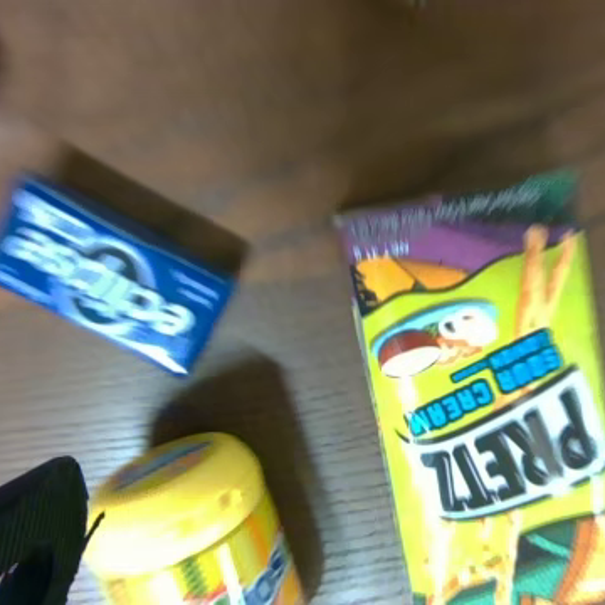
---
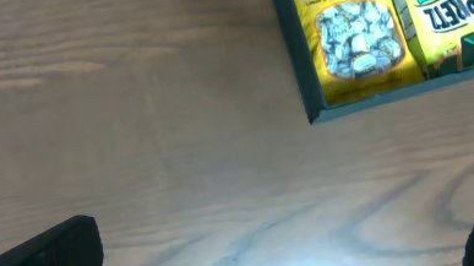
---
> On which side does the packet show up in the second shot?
right
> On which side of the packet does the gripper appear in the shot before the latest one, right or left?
left
